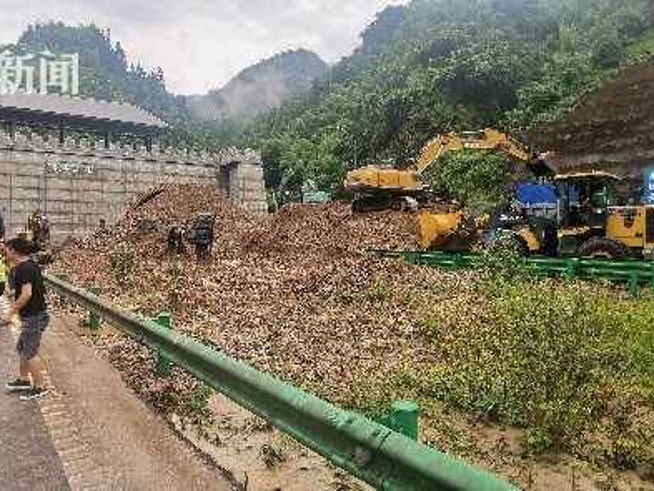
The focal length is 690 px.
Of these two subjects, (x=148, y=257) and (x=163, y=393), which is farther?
(x=148, y=257)

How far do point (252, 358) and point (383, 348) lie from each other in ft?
6.12

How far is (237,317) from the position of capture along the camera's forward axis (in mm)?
11710

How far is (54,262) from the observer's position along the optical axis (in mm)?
28197

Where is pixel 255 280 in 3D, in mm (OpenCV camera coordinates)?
(-1660, 810, 15943)

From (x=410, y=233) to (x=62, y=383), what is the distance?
54.2ft

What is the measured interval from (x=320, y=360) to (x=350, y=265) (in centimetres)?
847

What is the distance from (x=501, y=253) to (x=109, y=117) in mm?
39153

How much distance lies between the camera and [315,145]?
59182 millimetres

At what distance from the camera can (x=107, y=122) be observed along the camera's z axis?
4788cm

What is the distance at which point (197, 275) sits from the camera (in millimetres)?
17168

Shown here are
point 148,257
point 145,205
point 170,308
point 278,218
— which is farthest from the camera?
point 145,205

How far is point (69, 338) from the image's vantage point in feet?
36.0

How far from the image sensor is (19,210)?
4058 centimetres

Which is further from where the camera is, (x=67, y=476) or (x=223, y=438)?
(x=223, y=438)

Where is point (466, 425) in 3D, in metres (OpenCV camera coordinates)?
(1.36, 1.75, 6.70)

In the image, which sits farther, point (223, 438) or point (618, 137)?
point (618, 137)

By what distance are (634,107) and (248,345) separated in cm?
3761

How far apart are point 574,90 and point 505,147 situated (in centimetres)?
2915

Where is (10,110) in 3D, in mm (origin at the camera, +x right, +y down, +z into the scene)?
(-20430, -8708, 44344)

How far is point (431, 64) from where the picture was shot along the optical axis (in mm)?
56679

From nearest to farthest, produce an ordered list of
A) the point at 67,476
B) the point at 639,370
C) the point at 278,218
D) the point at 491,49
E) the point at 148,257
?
the point at 67,476 → the point at 639,370 → the point at 148,257 → the point at 278,218 → the point at 491,49

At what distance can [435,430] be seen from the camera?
634cm
